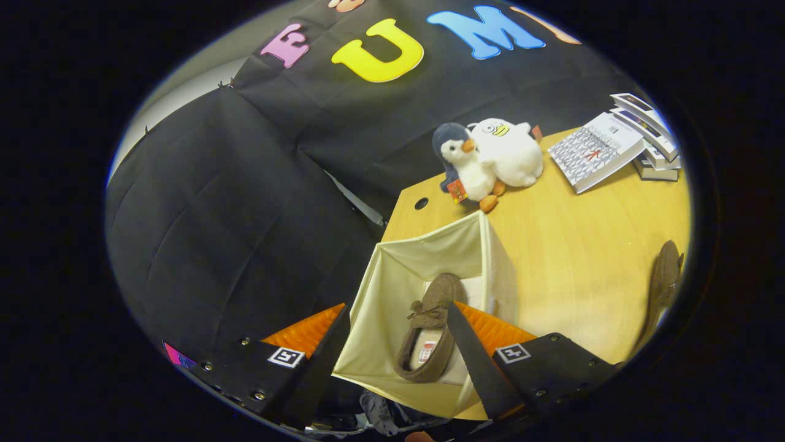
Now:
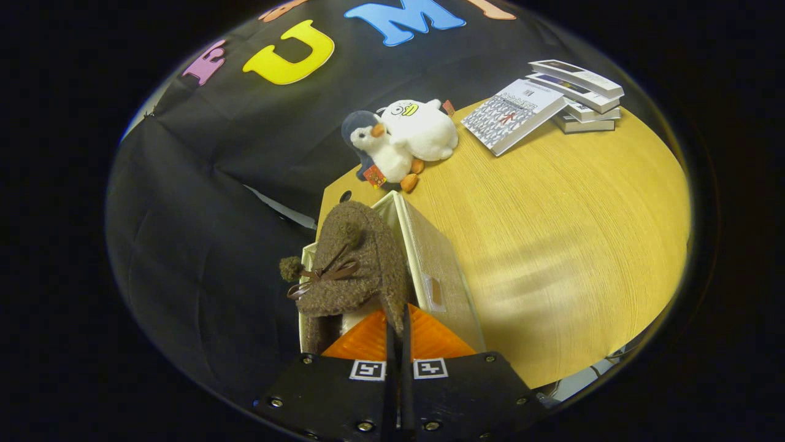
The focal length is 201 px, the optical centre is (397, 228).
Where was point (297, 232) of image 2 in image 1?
[363, 223]
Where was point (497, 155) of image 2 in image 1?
[577, 192]
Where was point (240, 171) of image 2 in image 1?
[321, 158]
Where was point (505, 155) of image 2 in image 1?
[585, 193]
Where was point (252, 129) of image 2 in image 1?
[339, 120]
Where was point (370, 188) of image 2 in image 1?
[450, 201]
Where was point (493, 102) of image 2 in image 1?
[581, 134]
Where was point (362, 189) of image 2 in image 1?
[440, 199]
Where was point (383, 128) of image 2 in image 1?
[473, 144]
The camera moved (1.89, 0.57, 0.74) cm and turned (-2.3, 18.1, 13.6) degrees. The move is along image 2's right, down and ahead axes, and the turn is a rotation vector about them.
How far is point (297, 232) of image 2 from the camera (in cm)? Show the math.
Same point in image 1: (363, 223)
Lens distortion: too large to triangulate
Depth ≈ 90.4 cm
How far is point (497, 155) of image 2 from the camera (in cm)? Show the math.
Same point in image 1: (577, 192)
Lens distortion: too large to triangulate
Depth ≈ 36.1 cm
